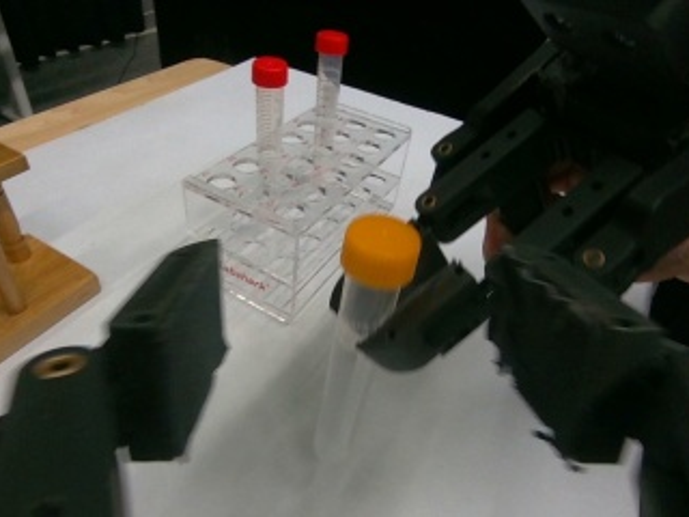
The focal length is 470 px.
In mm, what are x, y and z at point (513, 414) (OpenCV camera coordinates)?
(91, 84, 257)

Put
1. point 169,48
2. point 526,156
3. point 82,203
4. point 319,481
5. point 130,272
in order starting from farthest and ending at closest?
point 169,48, point 82,203, point 130,272, point 319,481, point 526,156

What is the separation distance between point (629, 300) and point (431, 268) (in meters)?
0.244

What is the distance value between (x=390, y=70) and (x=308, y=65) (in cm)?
28.3

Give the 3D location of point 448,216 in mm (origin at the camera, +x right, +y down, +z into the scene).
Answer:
(37, -15, 171)

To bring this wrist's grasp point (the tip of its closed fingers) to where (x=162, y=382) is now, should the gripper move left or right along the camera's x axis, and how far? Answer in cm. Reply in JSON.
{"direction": "left", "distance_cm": 3.2}

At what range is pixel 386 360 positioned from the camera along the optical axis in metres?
0.144

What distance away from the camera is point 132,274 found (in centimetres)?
30.0

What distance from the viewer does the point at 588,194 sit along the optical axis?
13.5 centimetres

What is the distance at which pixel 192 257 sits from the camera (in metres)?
0.094

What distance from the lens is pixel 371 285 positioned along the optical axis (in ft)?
0.421

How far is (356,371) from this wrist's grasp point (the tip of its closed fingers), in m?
0.058

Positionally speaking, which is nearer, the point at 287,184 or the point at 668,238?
the point at 668,238

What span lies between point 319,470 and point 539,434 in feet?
0.375

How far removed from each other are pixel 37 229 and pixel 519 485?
1.127 ft

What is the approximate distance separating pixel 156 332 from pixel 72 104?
0.558m

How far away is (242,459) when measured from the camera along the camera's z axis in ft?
0.720

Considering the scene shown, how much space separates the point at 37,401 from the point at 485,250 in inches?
6.61

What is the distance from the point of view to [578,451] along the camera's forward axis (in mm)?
73

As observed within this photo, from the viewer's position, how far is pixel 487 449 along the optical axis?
0.788ft

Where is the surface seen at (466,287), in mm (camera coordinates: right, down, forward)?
(34, 8, 134)

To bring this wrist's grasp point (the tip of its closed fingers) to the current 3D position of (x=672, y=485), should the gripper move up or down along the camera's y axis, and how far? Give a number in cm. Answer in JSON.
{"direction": "down", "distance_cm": 2.0}

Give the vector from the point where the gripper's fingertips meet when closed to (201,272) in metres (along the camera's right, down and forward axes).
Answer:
(-0.029, -0.005, -0.026)

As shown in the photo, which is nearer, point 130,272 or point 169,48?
point 130,272

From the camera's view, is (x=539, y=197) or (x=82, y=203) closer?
(x=539, y=197)

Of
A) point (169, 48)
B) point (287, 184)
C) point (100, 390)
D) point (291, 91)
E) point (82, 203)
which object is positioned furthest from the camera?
point (169, 48)

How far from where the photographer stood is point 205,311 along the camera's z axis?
9.0 cm
